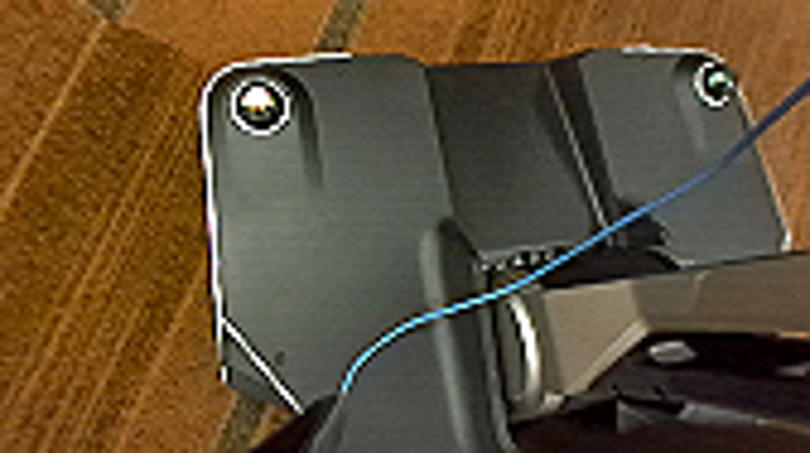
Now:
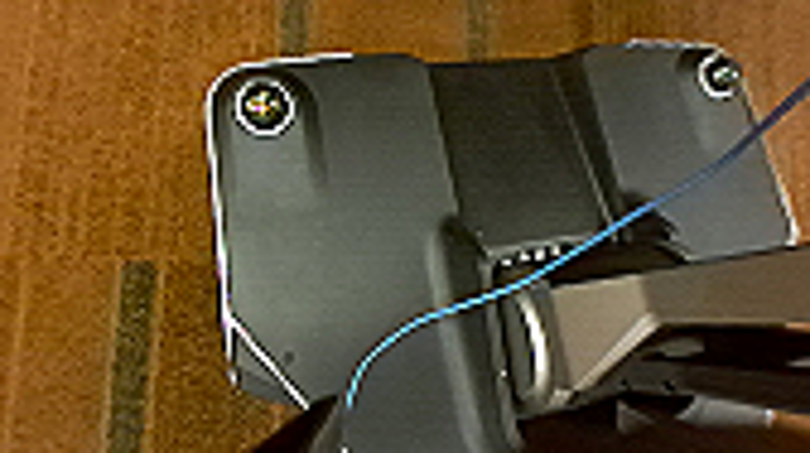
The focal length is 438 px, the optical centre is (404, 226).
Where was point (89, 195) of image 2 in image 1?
[129, 77]
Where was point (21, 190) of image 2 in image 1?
[70, 52]
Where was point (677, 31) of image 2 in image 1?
hidden
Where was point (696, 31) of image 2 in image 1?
hidden
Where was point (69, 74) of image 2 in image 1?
out of view
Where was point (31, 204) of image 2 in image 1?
[74, 67]
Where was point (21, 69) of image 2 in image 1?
out of view
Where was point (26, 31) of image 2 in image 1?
out of view
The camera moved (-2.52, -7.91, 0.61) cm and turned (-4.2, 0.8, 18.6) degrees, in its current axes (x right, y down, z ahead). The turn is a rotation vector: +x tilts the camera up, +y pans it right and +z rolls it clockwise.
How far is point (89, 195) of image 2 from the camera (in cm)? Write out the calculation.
Match in image 1: (129, 77)
Lens distortion: small
With the camera's turn undone = (129, 77) rotated by (4.2, -0.8, -18.6) degrees = (75, 140)
Shift in y = 140 − 195 = -55 px
Pixels from centre = 140 − 226 = -86 px
Depth = (focal length × move down − pixels from centre × move ahead) ÷ shift = (438 × (-7.91) − (-86) × 0.61) ÷ (-55) = (-3464.58 − (-52.46)) ÷ (-55) = -3412.12 ÷ (-55) = 62.0 cm
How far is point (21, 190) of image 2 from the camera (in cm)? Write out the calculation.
Match in image 1: (70, 52)
Lens distortion: small
With the camera's turn undone = (70, 52) rotated by (4.2, -0.8, -18.6) degrees = (8, 135)
Shift in y = 135 − 190 = -55 px
Pixels from centre = 135 − 226 = -91 px
Depth = (focal length × move down − pixels from centre × move ahead) ÷ shift = (438 × (-7.91) − (-91) × 0.61) ÷ (-55) = (-3464.58 − (-55.51)) ÷ (-55) = -3409.07 ÷ (-55) = 62.0 cm
